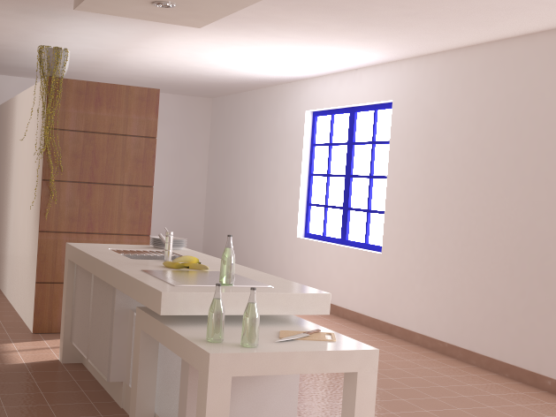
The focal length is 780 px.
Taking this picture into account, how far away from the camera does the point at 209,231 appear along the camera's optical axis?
37.4 feet

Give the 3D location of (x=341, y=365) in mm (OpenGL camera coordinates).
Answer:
(251, -623, -3136)

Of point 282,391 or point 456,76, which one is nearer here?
point 282,391

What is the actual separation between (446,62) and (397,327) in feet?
7.71

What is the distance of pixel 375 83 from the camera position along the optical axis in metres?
7.61

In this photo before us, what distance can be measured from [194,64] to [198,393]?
19.0ft

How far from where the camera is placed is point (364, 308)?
7.58 m

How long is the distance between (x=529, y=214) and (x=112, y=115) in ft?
10.6

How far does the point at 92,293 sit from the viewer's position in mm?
4646

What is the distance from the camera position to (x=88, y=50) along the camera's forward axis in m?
7.74

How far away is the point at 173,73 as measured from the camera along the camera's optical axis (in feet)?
29.8

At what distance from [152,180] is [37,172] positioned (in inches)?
36.2

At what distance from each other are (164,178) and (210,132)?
3.19 ft

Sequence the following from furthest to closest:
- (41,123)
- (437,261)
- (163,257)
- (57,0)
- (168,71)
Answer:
(168,71)
(437,261)
(41,123)
(57,0)
(163,257)

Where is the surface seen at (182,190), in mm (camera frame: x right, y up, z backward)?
(-1400, 266, -11427)

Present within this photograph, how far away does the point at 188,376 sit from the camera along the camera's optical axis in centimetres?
336

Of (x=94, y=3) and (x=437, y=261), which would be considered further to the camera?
(x=437, y=261)

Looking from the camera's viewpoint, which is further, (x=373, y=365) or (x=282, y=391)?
(x=282, y=391)

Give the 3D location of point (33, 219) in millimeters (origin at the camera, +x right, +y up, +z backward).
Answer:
(-1992, -90, -6277)

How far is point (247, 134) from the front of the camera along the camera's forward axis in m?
10.3

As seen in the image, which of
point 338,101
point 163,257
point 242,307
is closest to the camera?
point 242,307

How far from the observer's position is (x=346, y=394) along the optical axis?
3.24m

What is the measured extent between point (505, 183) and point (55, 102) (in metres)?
3.47
